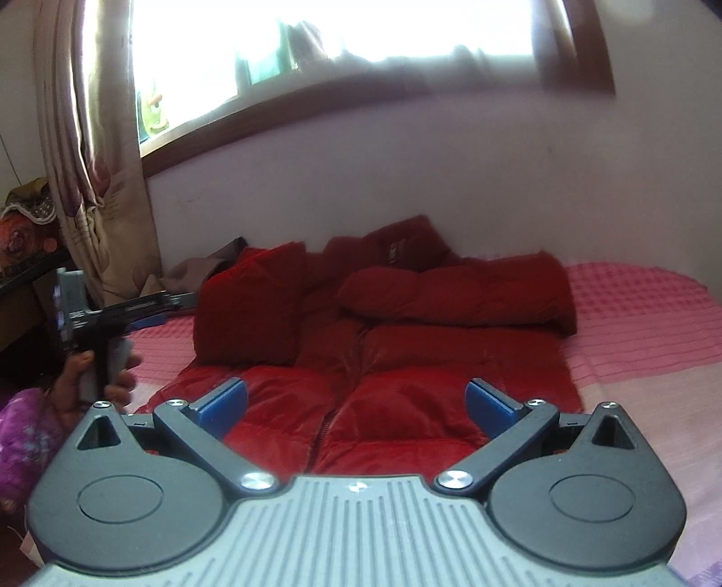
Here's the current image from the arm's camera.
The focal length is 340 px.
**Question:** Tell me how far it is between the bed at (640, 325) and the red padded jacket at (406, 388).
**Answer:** 386 mm

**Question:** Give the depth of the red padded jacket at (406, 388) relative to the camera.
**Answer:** 282 mm

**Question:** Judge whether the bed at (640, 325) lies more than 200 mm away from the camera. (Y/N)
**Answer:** Y

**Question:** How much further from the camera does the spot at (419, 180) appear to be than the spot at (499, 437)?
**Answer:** 467 mm

